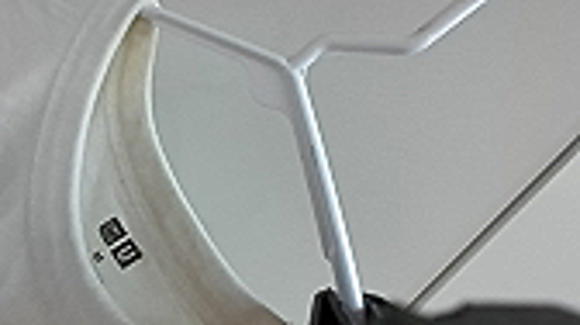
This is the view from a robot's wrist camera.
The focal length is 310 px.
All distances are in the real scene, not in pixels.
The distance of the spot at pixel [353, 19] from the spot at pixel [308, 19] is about 3.7 centimeters.
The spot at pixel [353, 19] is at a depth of 25.4 centimeters.
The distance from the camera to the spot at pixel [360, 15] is 25.3 centimeters.
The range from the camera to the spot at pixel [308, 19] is 25.8 centimeters.
